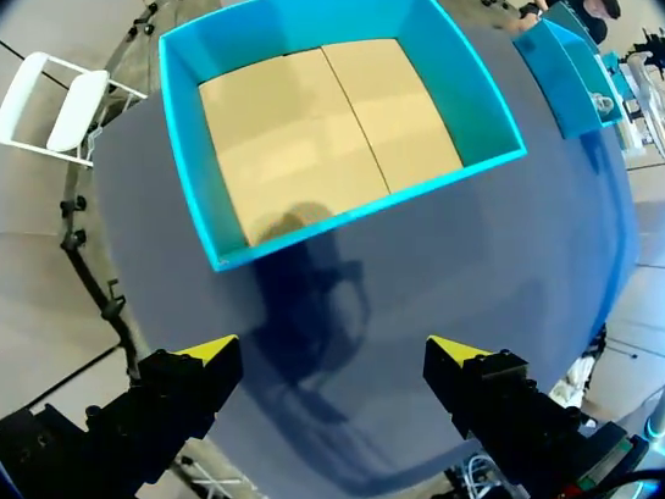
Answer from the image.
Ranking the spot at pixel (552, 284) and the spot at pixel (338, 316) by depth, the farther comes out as the spot at pixel (552, 284).
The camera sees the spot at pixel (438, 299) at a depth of 38.1 cm.
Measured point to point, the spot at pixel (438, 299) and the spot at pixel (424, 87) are 35.7 cm apart.
